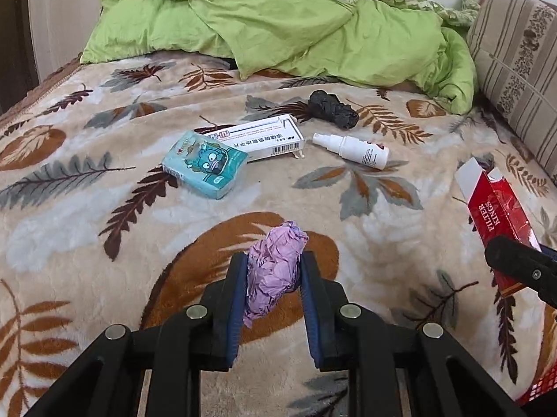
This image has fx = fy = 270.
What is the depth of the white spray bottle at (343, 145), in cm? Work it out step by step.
True size ≈ 10.1 cm
Endpoints: (312, 136), (388, 160)
Apparent size = √((388 − 312)² + (160 − 136)²) = 80 px
Distance = focal length × true size ÷ apparent size = 270 × 10.1 ÷ 80 = 34.1 cm
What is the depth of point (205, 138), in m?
0.28
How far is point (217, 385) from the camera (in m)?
0.13
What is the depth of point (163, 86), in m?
0.45
